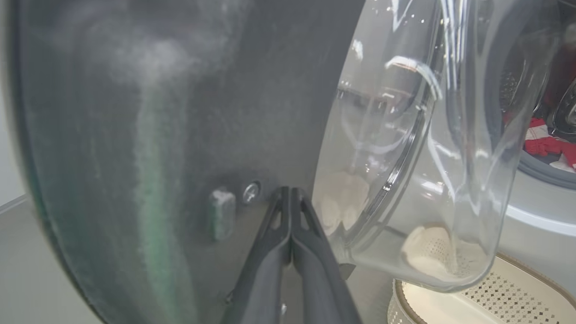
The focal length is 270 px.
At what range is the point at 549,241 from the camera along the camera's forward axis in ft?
1.297

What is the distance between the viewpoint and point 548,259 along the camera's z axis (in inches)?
15.97

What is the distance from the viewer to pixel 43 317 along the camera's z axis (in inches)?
16.07

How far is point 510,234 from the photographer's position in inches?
16.58
